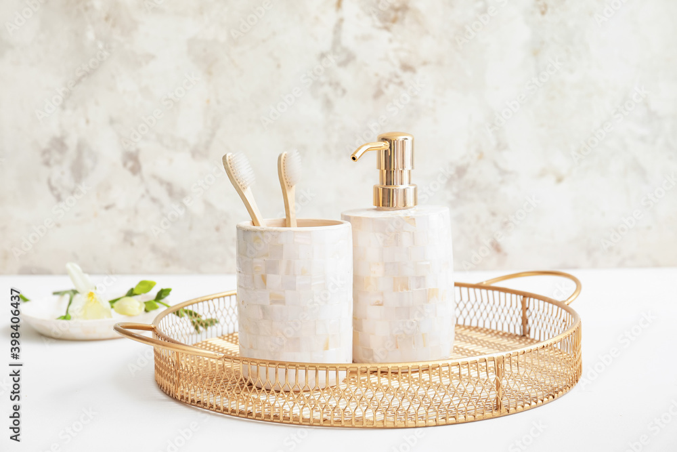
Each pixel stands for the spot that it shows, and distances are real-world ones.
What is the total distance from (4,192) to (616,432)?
3.66 ft

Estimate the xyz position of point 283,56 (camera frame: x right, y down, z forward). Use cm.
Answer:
(-10, -31, 114)

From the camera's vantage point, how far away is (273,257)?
0.48m

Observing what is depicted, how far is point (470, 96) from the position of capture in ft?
3.82

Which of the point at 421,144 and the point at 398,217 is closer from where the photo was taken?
the point at 398,217

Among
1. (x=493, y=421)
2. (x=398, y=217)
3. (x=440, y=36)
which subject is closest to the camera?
(x=493, y=421)

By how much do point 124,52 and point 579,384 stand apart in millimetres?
956

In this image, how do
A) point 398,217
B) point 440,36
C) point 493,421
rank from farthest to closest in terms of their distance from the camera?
point 440,36 → point 398,217 → point 493,421

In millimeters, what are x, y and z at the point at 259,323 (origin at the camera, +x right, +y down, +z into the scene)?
(-62, 77, 496)

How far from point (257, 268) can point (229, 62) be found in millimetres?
746

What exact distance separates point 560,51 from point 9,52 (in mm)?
1005

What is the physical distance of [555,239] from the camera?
1224 millimetres

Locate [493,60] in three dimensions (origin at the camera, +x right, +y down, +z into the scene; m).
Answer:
(0.28, -0.30, 1.15)

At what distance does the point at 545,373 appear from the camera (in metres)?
0.51

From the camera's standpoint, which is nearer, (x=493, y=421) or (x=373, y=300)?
(x=493, y=421)

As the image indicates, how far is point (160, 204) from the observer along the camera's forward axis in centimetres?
119

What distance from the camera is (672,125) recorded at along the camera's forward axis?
1.19 meters

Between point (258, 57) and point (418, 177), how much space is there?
0.37 metres

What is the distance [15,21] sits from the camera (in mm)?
1132

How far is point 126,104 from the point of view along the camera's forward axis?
1151mm

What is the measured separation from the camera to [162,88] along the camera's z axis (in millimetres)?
1146

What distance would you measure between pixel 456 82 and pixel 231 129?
1.39ft

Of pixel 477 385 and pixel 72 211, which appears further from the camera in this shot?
pixel 72 211
